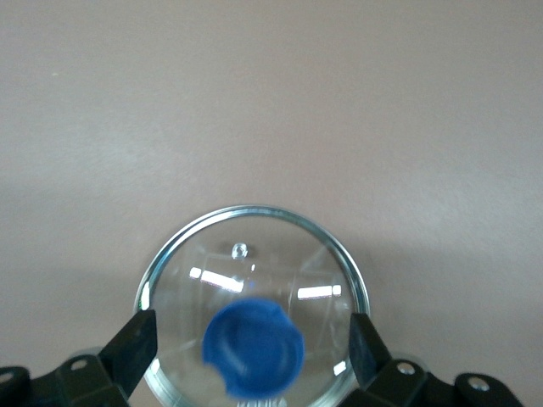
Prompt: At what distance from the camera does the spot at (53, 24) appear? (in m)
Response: 0.237

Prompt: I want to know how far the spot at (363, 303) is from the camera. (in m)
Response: 0.247

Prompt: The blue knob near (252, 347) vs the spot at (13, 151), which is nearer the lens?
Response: blue knob near (252, 347)

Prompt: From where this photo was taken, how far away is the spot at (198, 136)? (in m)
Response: 0.243

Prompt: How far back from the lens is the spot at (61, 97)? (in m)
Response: 0.237

